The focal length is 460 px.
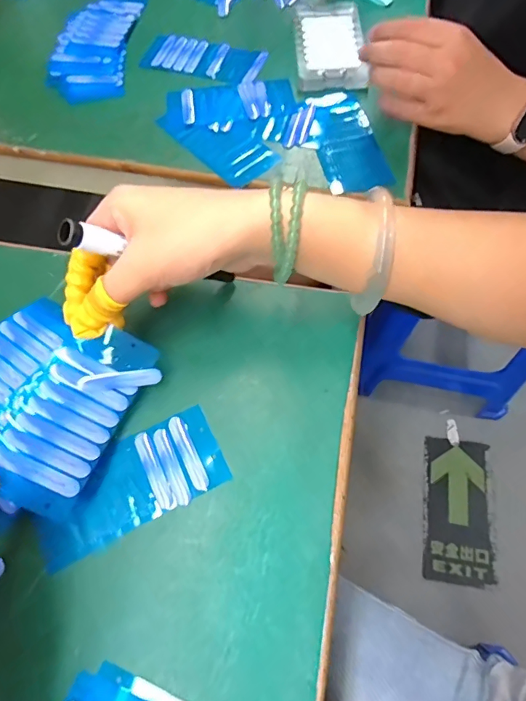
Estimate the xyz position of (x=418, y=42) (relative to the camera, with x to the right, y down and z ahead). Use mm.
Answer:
(120, -239, 356)

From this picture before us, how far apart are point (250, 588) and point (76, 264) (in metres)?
0.214

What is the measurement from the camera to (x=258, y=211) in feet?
0.797

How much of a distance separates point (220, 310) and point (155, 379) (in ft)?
0.238

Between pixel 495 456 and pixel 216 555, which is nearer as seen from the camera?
pixel 216 555

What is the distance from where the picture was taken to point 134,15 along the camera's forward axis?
1.635ft

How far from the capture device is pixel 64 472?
26.5cm

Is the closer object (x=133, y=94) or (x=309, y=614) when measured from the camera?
(x=309, y=614)

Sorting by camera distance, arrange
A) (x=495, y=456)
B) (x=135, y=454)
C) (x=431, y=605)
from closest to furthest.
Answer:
(x=135, y=454) < (x=431, y=605) < (x=495, y=456)

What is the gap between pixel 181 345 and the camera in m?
0.325

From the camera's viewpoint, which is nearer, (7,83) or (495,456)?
(7,83)

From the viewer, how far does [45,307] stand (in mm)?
334

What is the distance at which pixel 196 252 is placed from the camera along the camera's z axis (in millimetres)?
248

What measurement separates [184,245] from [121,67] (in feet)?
1.095

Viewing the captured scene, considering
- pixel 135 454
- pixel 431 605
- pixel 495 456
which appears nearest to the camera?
pixel 135 454

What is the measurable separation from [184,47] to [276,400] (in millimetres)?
393

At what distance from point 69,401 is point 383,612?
1.193 ft

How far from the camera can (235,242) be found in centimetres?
24.8

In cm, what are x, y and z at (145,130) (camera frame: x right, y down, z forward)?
(-10.8, -20.2, 42.0)

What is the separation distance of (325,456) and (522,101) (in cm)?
33.8

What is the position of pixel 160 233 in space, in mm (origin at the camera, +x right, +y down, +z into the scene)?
(-54, -62, 243)

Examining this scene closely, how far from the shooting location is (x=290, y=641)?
249 mm

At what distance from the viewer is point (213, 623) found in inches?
10.03
